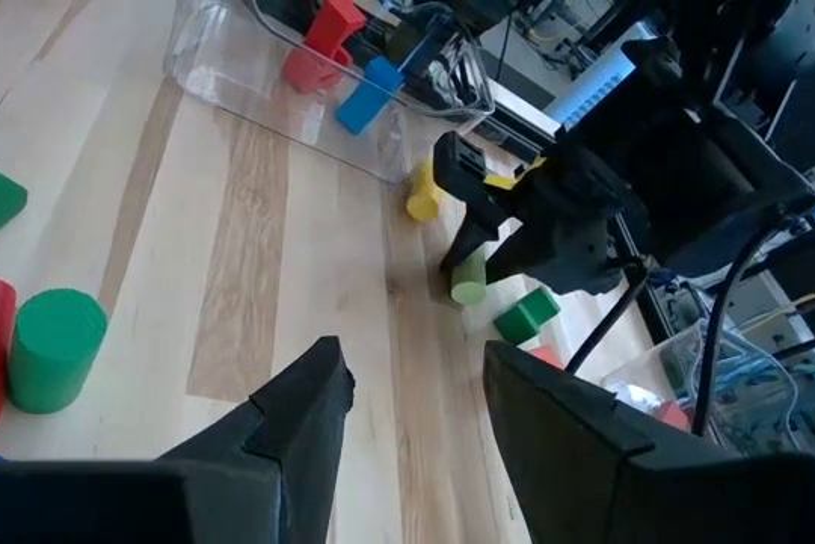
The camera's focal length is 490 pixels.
Suppose wrapping paper unrolled sideways across the frame reached the green cylinder near (61, 318) first and the blue block near (362, 105) second. Which edge, left or right, did it start at? Answer: left
Relative to the green cylinder near (61, 318), is a rightward gripper move in the camera view a move toward or away from it? Answer: away from
In a depth visualization where nearer surfaces are drawn brighter, which would appear brighter, the blue block near (362, 105) or the green cylinder near (61, 318)? Answer: the green cylinder
If the robot collected items in top-down order as shown in the photo, which of the blue block near (362, 105) or the green cylinder near (61, 318) would be collected earlier? Answer: the blue block
In a depth visualization where nearer surfaces are drawn brighter, which would appear darker, the green cylinder near (61, 318) or the blue block near (362, 105)? Answer: the blue block
